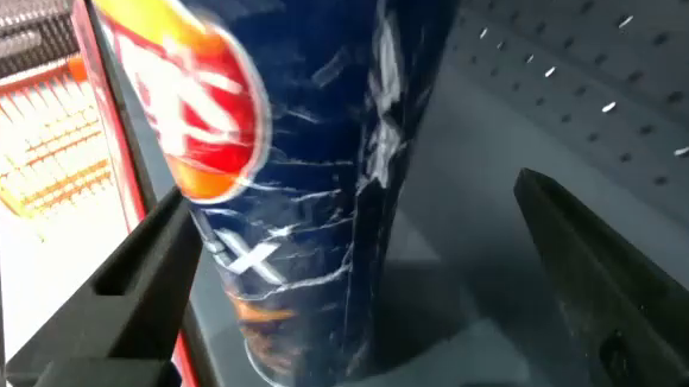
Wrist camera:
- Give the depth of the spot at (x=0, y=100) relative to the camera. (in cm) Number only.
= 58.2
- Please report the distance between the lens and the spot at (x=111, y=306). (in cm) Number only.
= 7.2
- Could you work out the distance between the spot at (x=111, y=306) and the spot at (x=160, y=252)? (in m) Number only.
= 0.016
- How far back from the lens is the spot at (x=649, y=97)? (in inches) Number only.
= 9.6
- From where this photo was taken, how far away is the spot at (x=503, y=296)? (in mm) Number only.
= 225
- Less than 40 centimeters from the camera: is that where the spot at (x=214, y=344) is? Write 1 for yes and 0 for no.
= 1
